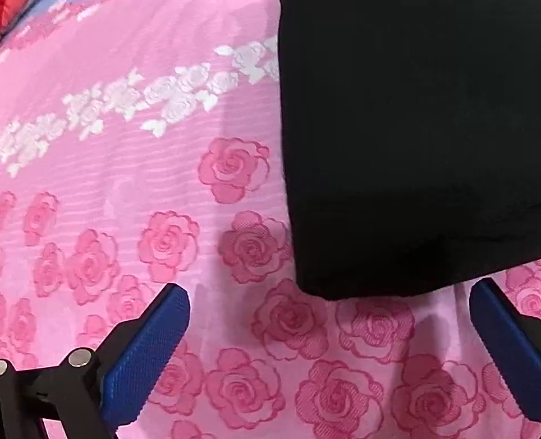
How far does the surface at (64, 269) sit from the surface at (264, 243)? Estimated: 118 mm.
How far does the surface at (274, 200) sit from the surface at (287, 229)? Estimated: 16 mm.
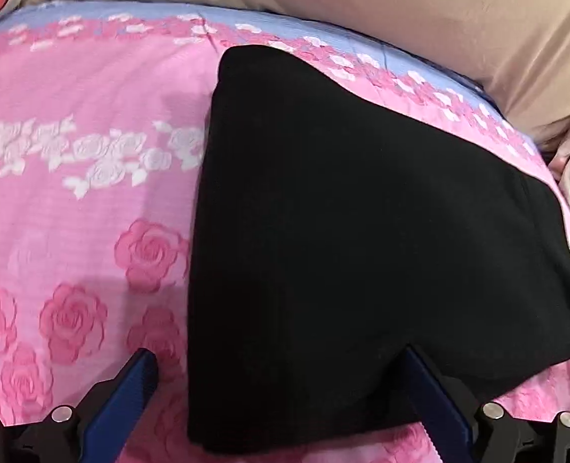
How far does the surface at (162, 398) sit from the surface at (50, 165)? Estimated: 151 mm.
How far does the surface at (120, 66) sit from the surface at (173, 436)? Estimated: 296 mm.
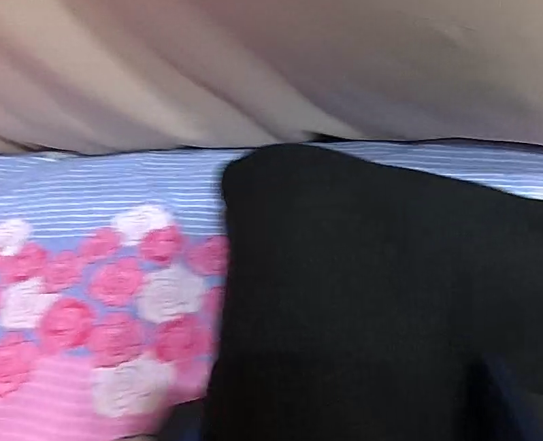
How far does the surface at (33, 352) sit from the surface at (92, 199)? Estimated: 129 mm.
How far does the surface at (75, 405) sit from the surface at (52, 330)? Estimated: 47 mm.
